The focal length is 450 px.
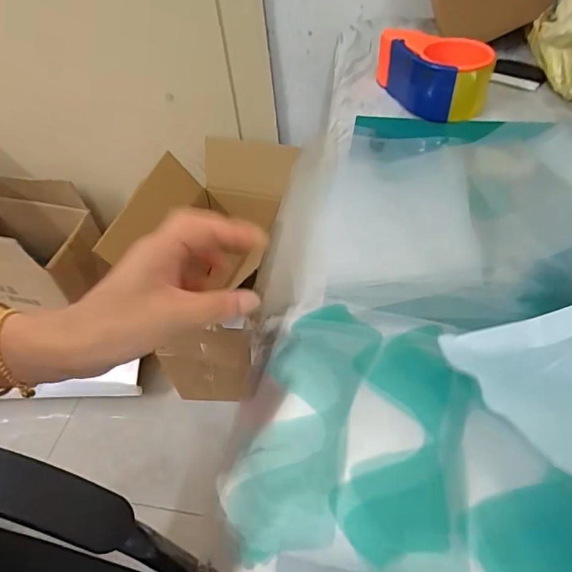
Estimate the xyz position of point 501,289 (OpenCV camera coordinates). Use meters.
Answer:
(0.167, 0.003, 0.345)

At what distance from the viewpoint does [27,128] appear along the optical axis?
1.186 metres

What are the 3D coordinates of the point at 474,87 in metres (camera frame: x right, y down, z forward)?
(0.220, -0.231, 0.524)

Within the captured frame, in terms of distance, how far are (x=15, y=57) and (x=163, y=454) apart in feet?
3.097

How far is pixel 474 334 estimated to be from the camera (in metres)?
0.292

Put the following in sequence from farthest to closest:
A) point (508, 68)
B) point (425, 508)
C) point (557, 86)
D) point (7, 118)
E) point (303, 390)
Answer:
point (7, 118) > point (508, 68) > point (557, 86) > point (303, 390) > point (425, 508)

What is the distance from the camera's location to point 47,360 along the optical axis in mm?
260

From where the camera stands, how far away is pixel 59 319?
0.844 ft

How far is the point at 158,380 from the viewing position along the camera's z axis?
1065 mm

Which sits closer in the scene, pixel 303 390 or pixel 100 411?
pixel 303 390

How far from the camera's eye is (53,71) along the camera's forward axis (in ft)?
3.324

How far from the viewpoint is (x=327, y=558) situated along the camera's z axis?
23.8cm

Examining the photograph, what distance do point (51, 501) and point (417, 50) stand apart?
0.572 m

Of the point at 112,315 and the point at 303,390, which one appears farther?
the point at 303,390

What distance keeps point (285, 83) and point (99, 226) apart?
22.75 inches

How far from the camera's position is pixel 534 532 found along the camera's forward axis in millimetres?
235

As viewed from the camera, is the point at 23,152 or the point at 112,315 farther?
the point at 23,152

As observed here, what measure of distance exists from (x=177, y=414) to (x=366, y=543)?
1.009 m

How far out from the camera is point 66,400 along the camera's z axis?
1.181m

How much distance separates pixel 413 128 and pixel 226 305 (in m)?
0.350

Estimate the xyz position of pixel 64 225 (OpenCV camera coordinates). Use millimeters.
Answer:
(-554, -151, 1156)

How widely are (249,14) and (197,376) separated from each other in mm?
757

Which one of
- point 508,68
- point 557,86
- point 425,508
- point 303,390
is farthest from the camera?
point 508,68
